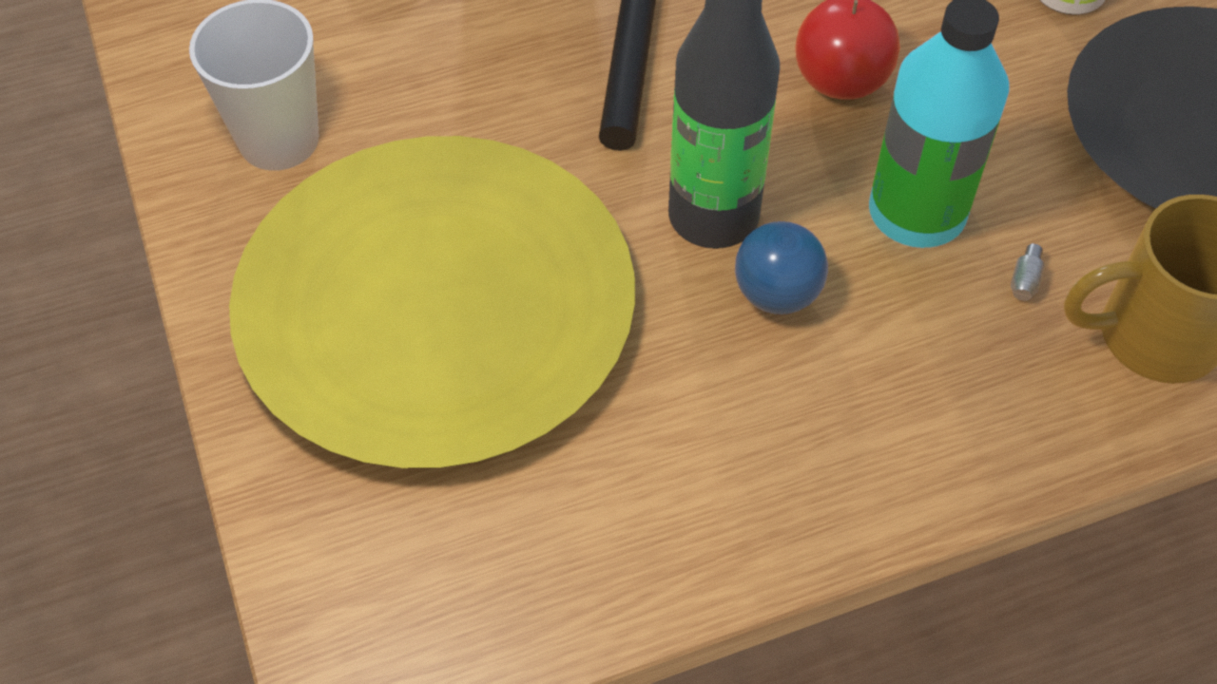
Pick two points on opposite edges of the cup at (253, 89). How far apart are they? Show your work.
Actual size ≈ 6.9 cm
Endpoints: (218, 108), (313, 57)
Apparent size = √((313 − 218)² + (108 − 57)²) = 108 px
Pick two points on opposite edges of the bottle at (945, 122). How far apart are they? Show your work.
Actual size ≈ 6.3 cm
Endpoints: (889, 108), (995, 135)
Apparent size = √((995 − 889)² + (135 − 108)²) = 109 px
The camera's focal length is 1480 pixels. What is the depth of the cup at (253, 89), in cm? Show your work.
Distance = focal length × actual size ÷ apparent size = 1480 × 6.9 ÷ 108 = 94.6 cm
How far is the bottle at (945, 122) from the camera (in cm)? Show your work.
Distance = focal length × actual size ÷ apparent size = 1480 × 6.3 ÷ 109 = 85.5 cm
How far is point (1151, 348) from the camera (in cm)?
87.3
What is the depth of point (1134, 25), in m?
1.028
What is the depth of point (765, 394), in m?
0.890
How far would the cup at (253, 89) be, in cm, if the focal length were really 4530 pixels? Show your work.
Distance = focal length × actual size ÷ apparent size = 4530 × 6.9 ÷ 108 = 289.4 cm
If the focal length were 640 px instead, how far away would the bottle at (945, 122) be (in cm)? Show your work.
Distance = focal length × actual size ÷ apparent size = 640 × 6.3 ÷ 109 = 37.0 cm
